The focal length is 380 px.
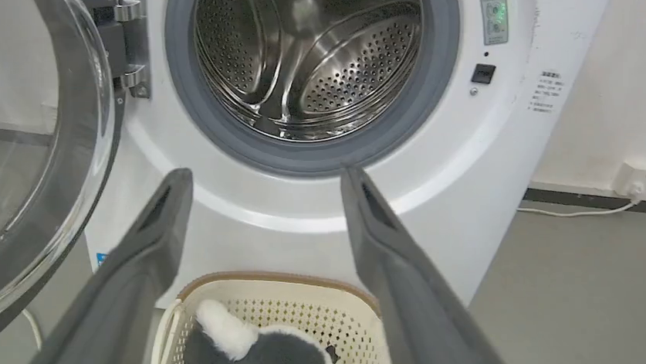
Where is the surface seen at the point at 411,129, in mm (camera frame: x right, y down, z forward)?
(109, -65, 484)

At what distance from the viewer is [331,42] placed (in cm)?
75.3

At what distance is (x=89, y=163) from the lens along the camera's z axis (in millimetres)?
287

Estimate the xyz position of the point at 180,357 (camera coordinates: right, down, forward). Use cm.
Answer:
(-19.9, 24.6, 51.8)

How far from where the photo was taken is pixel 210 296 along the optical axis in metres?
0.547

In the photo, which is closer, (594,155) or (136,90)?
(136,90)

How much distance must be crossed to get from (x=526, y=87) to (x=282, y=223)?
346 mm

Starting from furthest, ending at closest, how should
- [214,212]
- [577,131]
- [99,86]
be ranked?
[577,131] > [214,212] > [99,86]

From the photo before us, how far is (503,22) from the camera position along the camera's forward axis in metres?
0.420

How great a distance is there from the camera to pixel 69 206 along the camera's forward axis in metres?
0.289

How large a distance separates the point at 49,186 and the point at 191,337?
0.990ft

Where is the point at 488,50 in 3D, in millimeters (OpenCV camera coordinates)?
(184, -147, 436)

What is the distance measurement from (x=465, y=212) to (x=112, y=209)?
0.491 metres

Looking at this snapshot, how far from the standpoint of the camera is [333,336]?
24.32 inches

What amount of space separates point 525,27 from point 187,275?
55.5 centimetres

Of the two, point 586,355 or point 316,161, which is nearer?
point 316,161

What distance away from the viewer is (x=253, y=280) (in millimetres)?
568

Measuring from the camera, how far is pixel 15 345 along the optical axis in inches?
21.78

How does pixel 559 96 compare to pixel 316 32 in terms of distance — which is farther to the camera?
pixel 316 32

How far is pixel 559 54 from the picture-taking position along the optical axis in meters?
0.422

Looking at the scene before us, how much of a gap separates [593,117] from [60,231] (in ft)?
4.006

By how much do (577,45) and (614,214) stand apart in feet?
3.272

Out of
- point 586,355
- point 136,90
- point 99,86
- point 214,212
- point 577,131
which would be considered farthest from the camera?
point 577,131
